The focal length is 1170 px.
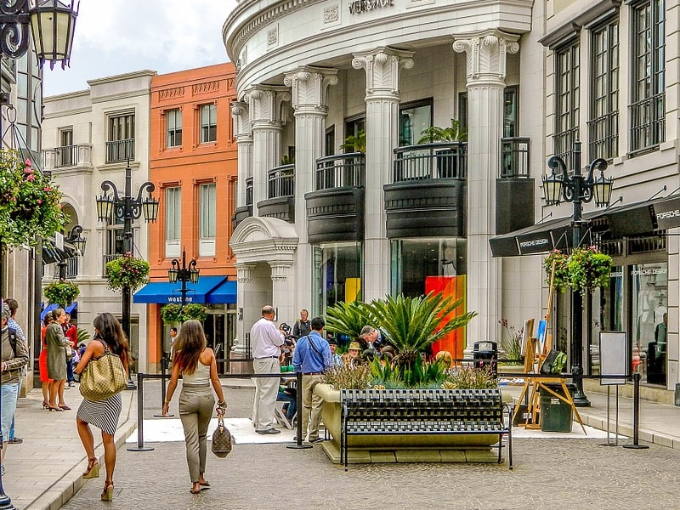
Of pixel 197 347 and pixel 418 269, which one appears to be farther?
pixel 418 269

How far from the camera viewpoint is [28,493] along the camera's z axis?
35.5 ft

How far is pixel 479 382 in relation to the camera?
44.5 feet

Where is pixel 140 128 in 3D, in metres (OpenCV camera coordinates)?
(-7.89, -5.00, 46.25)

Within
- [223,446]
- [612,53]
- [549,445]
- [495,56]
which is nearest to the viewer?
[223,446]

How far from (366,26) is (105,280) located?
21244 millimetres

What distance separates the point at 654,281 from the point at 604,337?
255 inches

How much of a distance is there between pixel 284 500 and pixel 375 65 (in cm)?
2007

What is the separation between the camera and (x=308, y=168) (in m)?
32.3

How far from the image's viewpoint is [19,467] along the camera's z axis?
41.2ft

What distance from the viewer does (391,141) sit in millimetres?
29750

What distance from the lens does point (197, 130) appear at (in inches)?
1750

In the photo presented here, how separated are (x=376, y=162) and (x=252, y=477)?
17966mm

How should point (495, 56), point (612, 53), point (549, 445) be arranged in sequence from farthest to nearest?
point (495, 56), point (612, 53), point (549, 445)

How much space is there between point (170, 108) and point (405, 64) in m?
17.3

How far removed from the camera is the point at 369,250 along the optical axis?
2992 cm

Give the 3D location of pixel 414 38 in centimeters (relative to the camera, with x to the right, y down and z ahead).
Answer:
(184, -535, 2889)

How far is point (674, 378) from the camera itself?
20.8 metres

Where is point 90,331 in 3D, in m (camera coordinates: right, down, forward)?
(-10.27, 3.17, 48.09)

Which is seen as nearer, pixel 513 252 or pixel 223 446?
pixel 223 446

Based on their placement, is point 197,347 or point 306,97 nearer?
point 197,347

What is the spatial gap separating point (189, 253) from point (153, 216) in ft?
55.5

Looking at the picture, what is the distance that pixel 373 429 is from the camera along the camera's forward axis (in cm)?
1311
